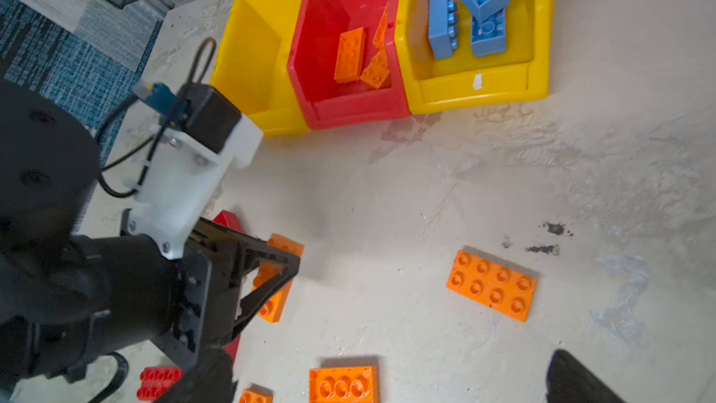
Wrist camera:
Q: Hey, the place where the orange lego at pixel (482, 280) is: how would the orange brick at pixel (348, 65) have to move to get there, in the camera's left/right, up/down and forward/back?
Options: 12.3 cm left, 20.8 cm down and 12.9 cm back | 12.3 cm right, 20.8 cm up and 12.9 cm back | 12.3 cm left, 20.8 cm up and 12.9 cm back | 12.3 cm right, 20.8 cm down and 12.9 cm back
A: 12.3 cm right, 20.8 cm down and 12.9 cm back
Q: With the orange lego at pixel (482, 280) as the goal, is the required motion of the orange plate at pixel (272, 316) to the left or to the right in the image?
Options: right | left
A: right
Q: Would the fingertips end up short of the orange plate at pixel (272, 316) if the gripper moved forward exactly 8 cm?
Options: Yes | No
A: Yes
